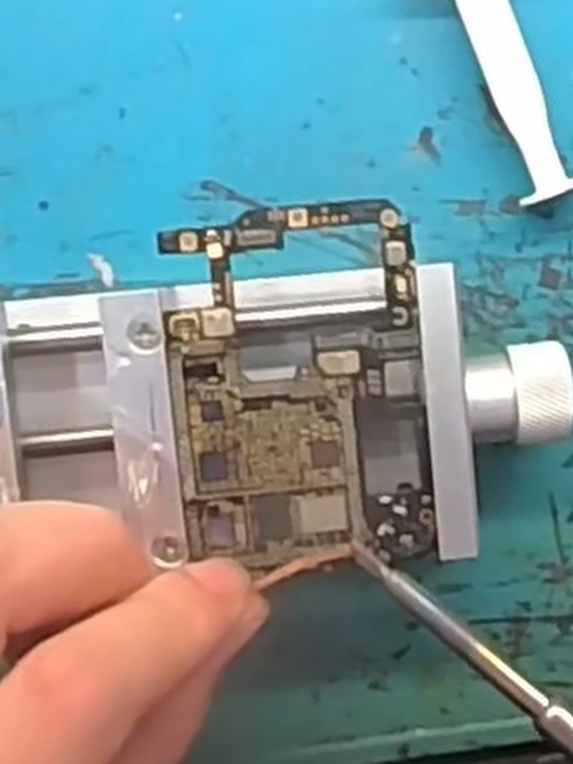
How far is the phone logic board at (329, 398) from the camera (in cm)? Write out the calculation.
Opposite edges: (278, 206), (278, 564)
Physical span: about 6.7 cm
Apparent span = 564 - 206 = 358 px
Focal length: about 1150 px
Distance = focal length * physical span / apparent span = 1150 * 6.7 / 358 = 21.5 cm
